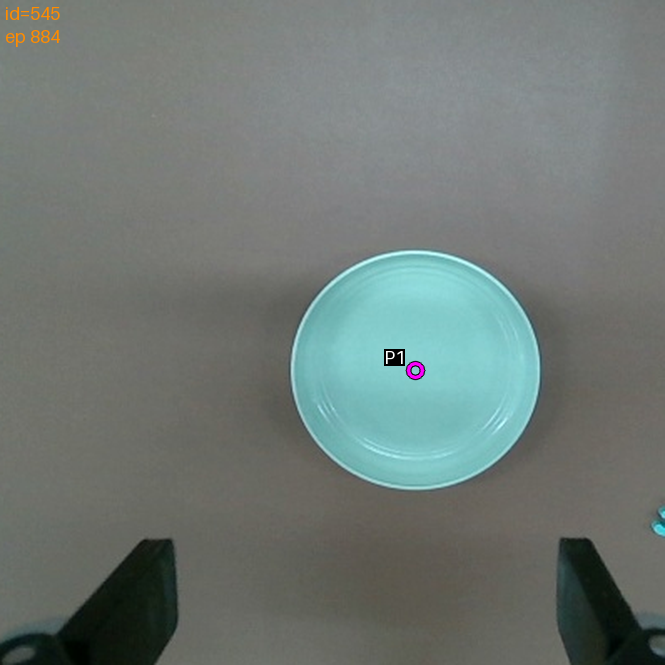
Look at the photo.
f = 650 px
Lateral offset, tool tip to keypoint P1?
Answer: The TCP must translate sideways to align with keypoint P1, by 1.4cm to the right.
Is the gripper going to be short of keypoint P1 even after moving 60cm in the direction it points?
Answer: No.
